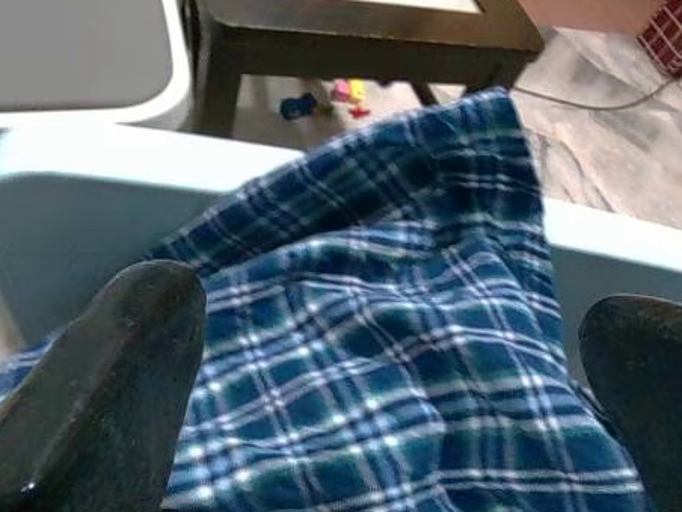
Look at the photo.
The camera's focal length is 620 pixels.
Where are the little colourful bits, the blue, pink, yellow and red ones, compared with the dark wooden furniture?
They are on the floor, under the dark wooden furniture.
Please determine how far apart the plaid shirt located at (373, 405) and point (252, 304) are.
5.2cm
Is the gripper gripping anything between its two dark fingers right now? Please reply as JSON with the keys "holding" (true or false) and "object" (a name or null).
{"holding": false, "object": null}
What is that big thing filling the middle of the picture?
It is a crumpled piece of plaid fabric in blue, green and white, like a shirt.
